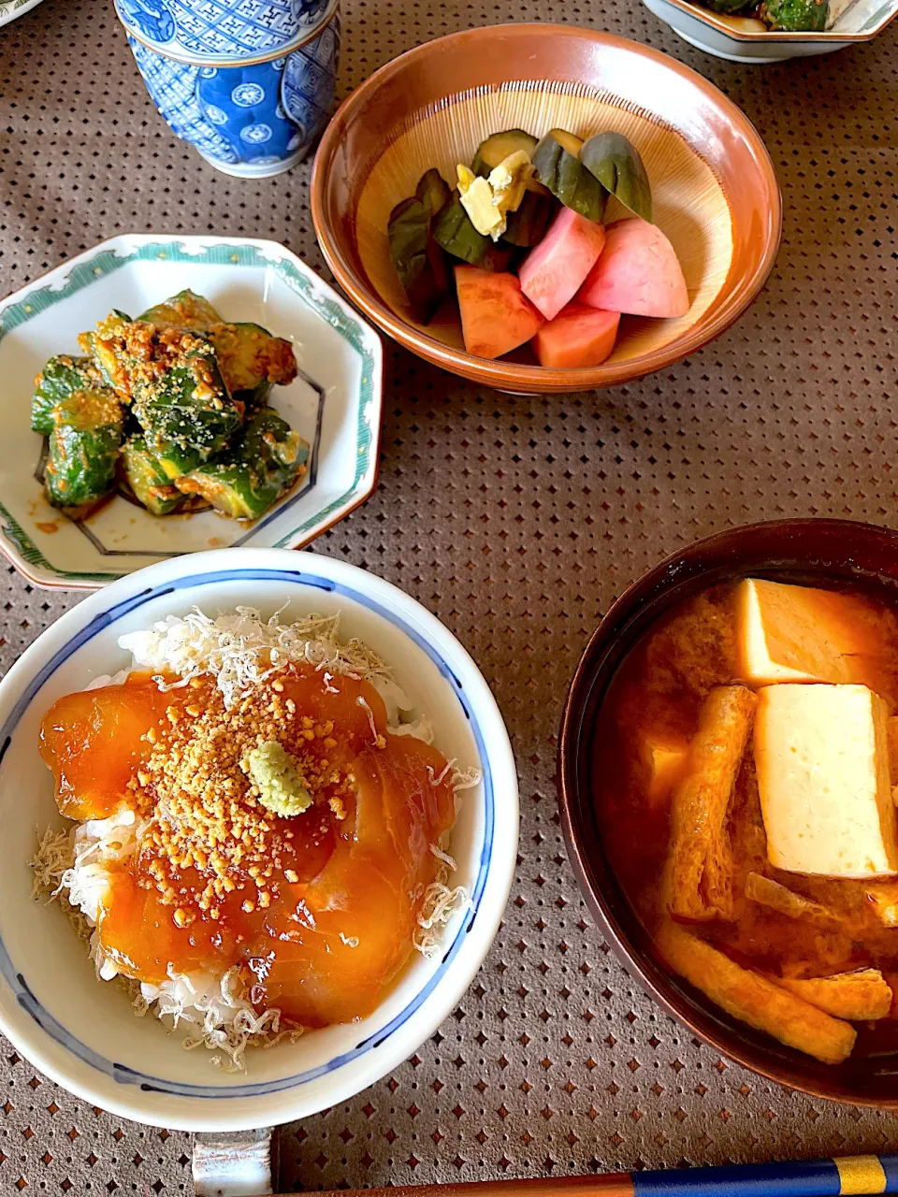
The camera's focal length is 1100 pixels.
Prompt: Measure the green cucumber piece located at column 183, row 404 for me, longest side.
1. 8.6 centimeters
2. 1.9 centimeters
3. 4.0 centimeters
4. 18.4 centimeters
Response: 3.

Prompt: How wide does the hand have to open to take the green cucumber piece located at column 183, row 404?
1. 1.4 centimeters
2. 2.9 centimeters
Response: 2.

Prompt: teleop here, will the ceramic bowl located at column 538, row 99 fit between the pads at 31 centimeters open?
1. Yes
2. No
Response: 1.

